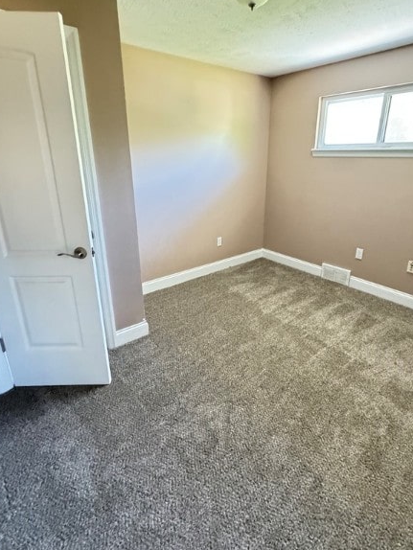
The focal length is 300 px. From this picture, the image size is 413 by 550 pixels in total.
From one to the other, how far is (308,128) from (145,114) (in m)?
1.80

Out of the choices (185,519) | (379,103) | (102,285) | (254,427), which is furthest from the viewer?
(379,103)

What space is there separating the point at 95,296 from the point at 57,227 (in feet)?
1.45

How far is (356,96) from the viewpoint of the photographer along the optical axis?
9.17ft

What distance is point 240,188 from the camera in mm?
3676

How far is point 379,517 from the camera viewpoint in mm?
1332

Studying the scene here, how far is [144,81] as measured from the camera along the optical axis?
262 cm

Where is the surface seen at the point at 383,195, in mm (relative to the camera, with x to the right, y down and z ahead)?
(1724, -781, 2818)

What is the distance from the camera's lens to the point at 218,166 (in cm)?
338

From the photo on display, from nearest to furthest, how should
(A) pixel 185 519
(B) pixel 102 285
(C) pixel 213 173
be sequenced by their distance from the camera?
(A) pixel 185 519 → (B) pixel 102 285 → (C) pixel 213 173

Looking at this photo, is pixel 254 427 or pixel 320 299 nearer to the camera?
pixel 254 427

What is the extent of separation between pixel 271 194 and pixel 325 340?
213cm

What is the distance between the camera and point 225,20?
1928 mm

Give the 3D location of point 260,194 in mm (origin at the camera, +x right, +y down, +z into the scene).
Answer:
(712, -1090, 3889)

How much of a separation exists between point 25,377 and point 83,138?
1538mm

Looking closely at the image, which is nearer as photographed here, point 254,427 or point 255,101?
point 254,427

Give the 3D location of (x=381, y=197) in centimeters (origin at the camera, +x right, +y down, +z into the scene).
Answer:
(171, -77, 283)

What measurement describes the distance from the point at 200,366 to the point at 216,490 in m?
0.82

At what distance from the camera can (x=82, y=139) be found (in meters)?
1.82

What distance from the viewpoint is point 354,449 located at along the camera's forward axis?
1.60 m

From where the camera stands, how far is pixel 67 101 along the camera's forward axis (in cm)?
142

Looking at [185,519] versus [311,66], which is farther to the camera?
[311,66]

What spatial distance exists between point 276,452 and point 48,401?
4.49 ft
